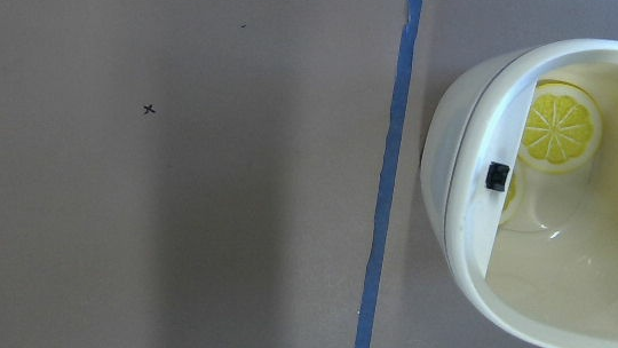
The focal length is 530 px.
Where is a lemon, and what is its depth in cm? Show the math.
Pixel: (561, 136)
Edge pixels: (551, 172), (575, 86)
Apparent size = √((575 - 551)² + (172 - 86)²) = 89 px
Actual size ≈ 5.8 cm
Distance from the camera = focal length × actual size / apparent size = 530 × 5.8 / 89 = 34.5 cm
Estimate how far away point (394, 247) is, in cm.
36.0
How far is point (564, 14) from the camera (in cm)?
34.3
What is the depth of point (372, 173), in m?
0.356
